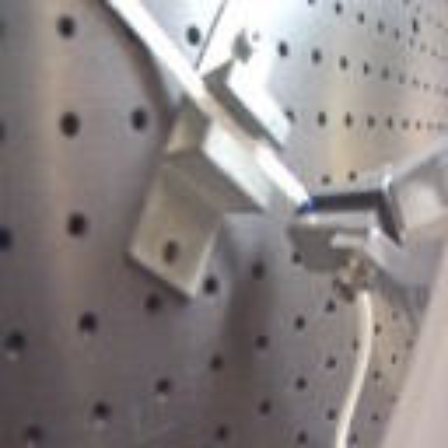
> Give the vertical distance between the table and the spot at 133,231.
0 centimetres
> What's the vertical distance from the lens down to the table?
12 centimetres
